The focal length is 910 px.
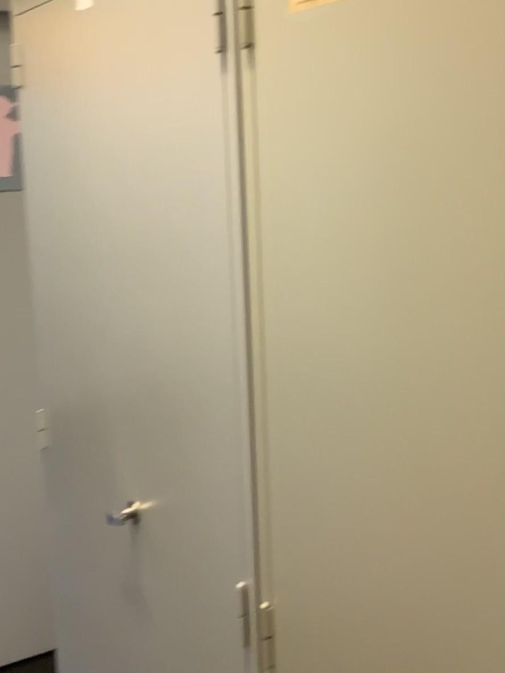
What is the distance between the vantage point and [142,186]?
138 centimetres

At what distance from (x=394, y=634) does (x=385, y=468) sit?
178mm

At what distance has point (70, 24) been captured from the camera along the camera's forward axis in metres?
1.59

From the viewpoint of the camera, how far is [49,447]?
2.12 meters

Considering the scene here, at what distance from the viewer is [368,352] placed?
3.05ft

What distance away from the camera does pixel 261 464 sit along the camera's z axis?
117 centimetres

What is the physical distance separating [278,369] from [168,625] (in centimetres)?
64

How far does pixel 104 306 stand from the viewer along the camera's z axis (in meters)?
1.62

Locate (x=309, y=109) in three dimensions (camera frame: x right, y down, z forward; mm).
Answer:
(60, -243, 957)

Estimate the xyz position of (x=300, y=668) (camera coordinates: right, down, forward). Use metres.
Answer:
(0.06, 0.41, 1.16)

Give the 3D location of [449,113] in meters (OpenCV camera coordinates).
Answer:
(0.17, -0.19, 0.77)

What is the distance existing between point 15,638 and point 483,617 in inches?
93.5

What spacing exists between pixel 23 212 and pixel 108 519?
78 centimetres

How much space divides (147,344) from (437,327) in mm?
709

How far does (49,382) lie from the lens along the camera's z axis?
207 cm

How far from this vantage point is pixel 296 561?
1.13 m

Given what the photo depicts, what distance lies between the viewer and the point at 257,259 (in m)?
1.10

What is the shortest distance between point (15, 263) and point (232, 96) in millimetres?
1730
